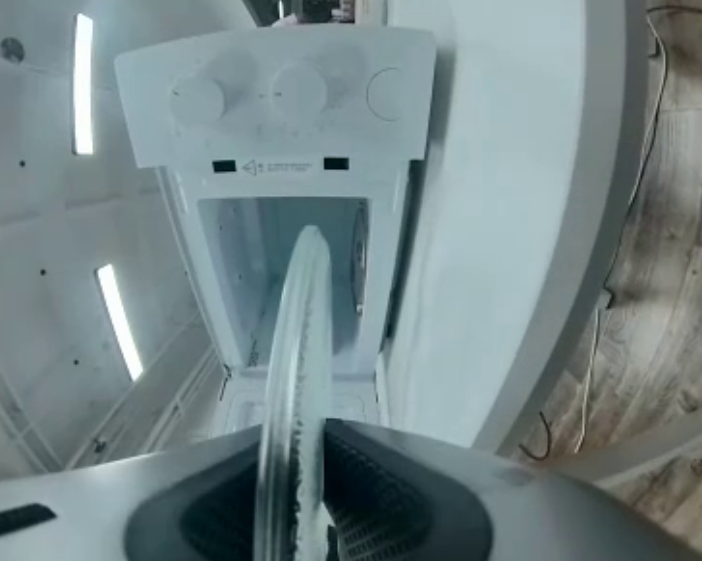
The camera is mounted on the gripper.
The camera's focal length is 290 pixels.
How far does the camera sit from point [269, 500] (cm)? 7.4 cm
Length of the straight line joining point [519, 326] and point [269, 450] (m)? 0.120 m
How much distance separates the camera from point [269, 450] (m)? 0.081 m
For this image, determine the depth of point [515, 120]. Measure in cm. 12.4 cm
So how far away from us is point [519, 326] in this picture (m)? 0.129 m
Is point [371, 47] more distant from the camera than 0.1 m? yep
